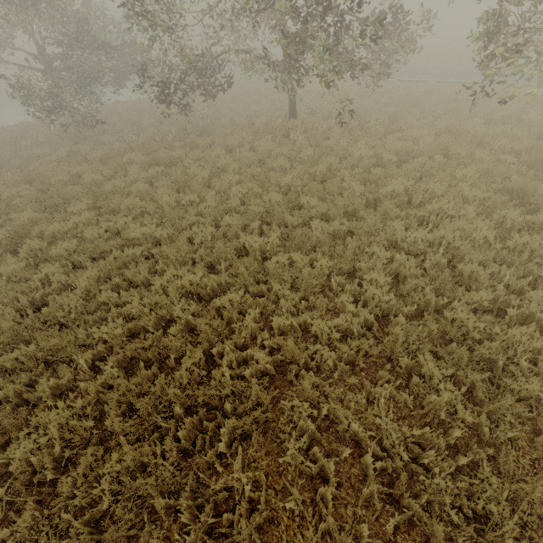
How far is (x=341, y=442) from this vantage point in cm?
363

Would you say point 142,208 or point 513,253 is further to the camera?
point 142,208

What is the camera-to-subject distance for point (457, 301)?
4.95 m

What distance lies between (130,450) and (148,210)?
7.19 m

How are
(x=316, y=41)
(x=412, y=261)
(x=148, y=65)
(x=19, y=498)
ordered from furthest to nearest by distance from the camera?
(x=148, y=65)
(x=316, y=41)
(x=412, y=261)
(x=19, y=498)

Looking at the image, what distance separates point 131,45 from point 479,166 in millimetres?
20567

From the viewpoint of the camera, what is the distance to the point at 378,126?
12.0 m

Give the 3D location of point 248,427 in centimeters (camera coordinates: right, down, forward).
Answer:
(-29, 197, 343)

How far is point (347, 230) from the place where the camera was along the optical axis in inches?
275

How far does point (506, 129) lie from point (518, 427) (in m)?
10.9

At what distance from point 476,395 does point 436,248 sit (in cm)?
318

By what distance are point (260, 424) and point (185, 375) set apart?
1.33 m

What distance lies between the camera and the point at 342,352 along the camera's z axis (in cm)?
432

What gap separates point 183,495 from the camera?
3.06m

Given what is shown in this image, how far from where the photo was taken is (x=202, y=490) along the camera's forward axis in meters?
3.35

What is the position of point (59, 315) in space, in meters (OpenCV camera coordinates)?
(-4.16, 0.86, 5.33)

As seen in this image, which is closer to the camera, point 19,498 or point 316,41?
point 19,498

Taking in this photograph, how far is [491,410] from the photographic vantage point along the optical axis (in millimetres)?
3555

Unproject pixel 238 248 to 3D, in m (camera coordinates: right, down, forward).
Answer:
(-0.81, -0.58, 6.75)

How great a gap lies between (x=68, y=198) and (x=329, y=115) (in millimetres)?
12170

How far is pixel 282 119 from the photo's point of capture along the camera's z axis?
50.0ft

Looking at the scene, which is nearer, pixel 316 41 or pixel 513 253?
pixel 513 253

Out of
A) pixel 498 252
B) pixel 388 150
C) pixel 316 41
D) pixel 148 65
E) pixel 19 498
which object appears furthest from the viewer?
pixel 148 65
